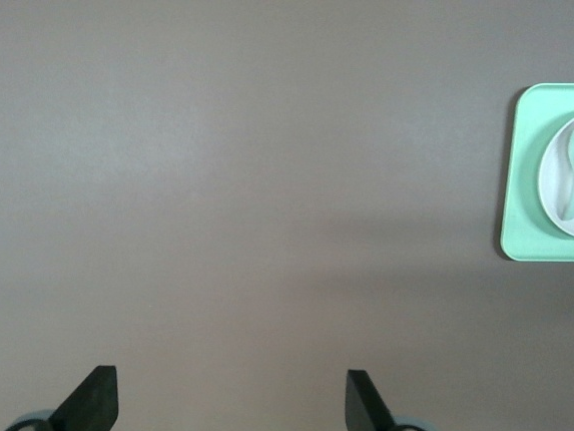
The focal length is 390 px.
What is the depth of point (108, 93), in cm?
57.7
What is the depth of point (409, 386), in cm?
65.1
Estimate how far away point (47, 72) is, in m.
0.571
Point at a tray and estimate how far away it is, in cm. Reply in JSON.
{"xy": [530, 238], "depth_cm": 60.5}
